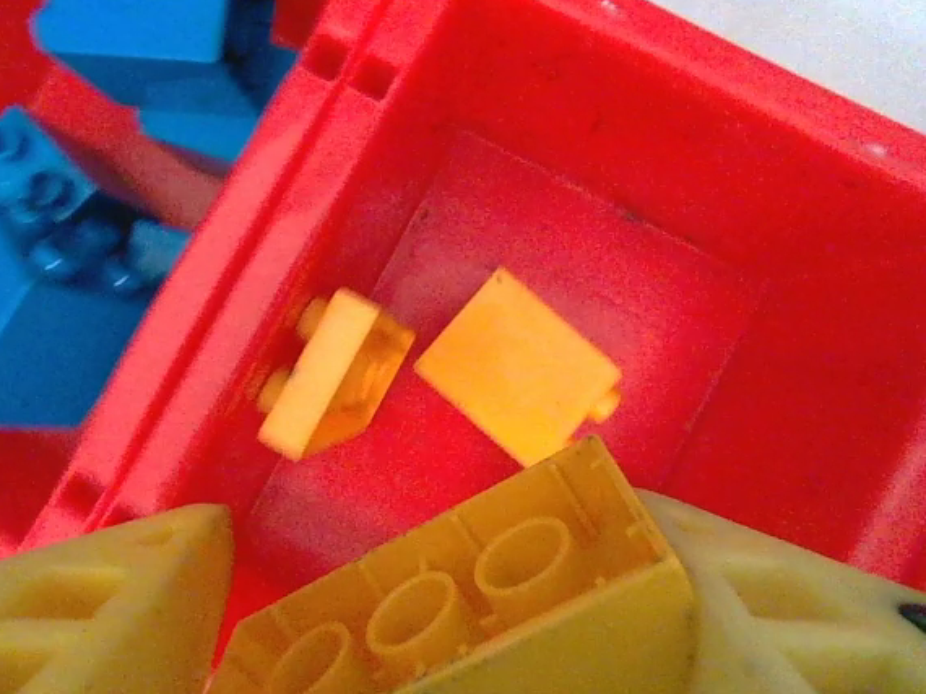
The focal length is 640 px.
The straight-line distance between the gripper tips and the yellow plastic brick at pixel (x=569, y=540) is 2.8cm.
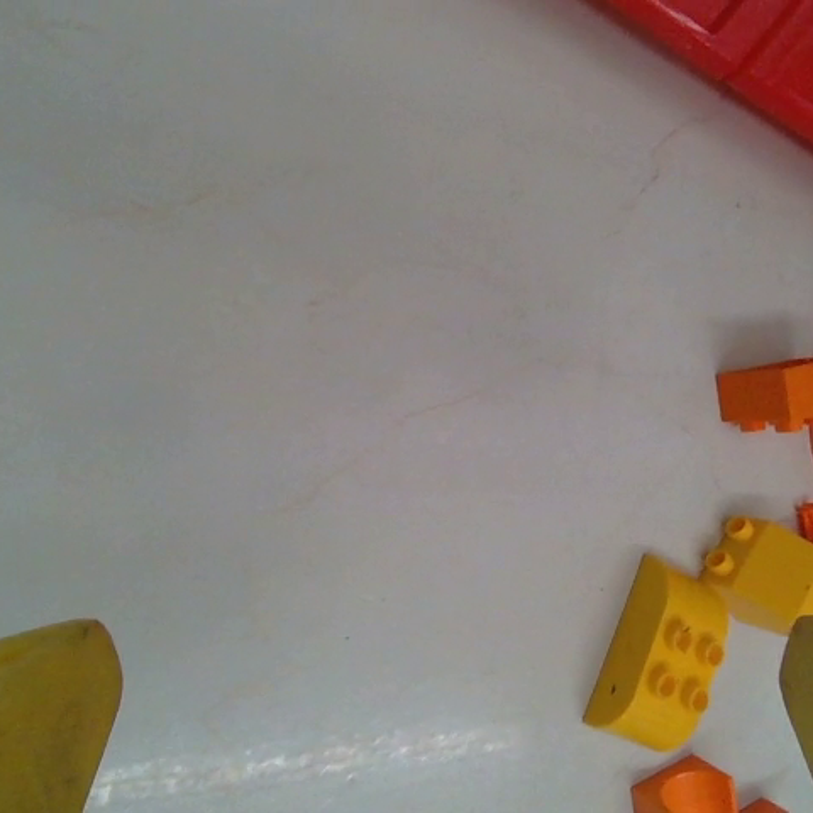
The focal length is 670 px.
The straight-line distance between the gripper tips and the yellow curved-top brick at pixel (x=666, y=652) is 15.7cm.
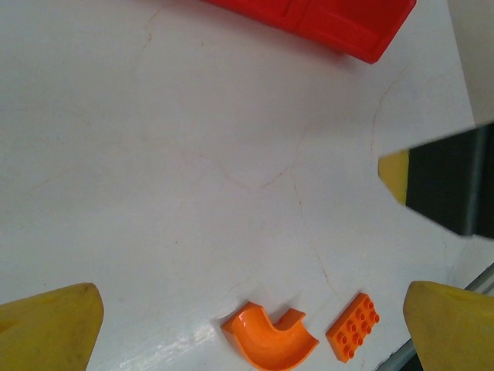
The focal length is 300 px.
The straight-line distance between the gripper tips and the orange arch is 17.1cm.
